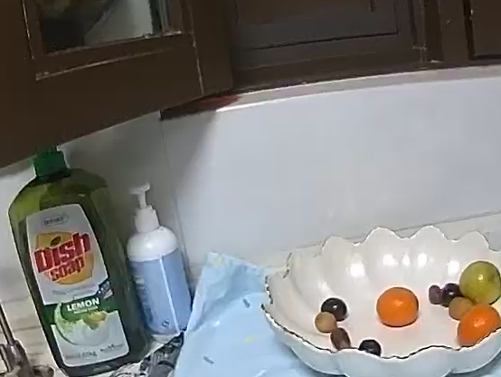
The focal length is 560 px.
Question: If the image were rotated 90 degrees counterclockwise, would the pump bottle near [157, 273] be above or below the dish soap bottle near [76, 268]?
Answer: above

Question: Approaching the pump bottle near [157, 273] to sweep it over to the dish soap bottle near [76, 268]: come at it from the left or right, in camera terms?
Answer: right

